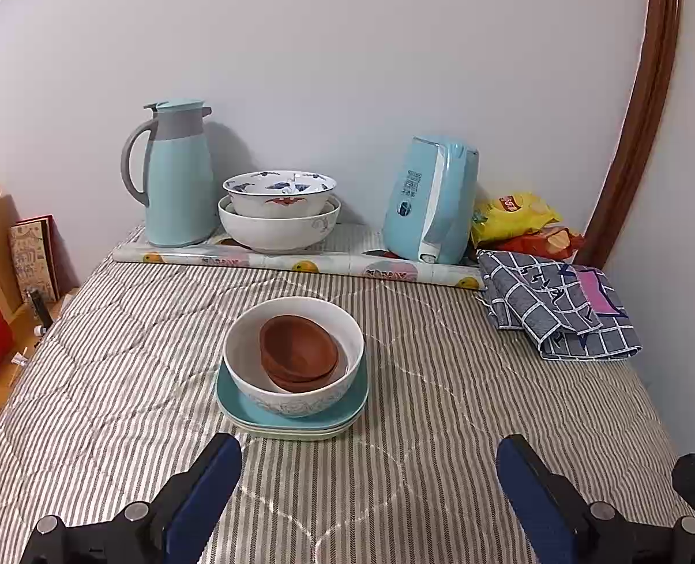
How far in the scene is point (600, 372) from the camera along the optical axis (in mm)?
409

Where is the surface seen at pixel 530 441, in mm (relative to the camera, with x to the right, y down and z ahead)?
(192, 161, 308)

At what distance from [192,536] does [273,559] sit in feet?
0.64

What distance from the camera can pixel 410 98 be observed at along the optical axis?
55.8cm

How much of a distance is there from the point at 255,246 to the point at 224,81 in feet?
1.05

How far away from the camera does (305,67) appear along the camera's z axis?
1.723 ft

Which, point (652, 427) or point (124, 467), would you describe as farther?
point (652, 427)

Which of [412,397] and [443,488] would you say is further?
[412,397]

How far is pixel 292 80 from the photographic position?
53.7 centimetres

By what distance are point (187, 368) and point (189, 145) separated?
0.34m

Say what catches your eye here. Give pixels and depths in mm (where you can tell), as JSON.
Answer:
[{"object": "striped table", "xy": [433, 379], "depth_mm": 370}, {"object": "white bowl", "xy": [295, 397], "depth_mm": 249}, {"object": "light-blue thermos jug", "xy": [176, 172], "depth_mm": 485}, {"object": "blue kettle", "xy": [430, 201]}, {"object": "folded checked cloth", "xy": [560, 305]}]

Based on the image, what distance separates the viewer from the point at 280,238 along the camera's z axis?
0.49m

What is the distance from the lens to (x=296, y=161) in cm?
61.5

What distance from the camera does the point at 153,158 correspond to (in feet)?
1.53

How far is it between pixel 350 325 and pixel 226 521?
0.20m

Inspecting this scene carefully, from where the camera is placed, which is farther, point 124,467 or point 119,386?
point 119,386

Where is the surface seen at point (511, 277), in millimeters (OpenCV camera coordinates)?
(225, -11, 455)

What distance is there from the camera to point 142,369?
33.6 cm
